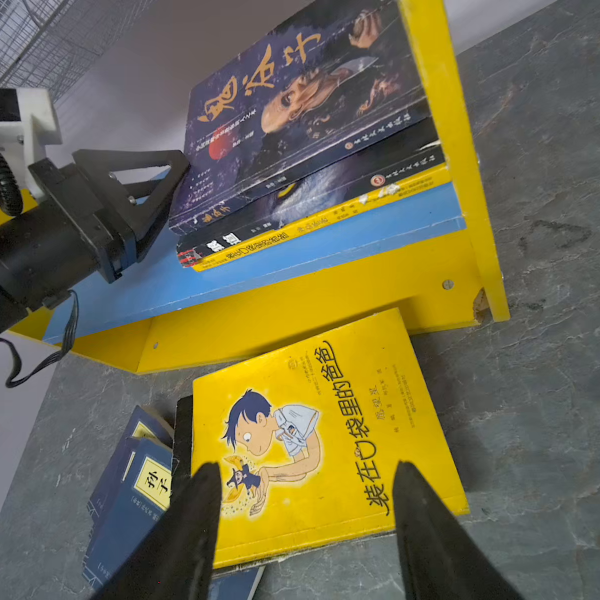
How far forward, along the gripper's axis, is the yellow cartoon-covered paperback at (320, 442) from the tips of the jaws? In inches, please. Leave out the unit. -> 4.9
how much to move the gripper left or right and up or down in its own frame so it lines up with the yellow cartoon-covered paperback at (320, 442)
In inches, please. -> right by 0.6, down by 5.2
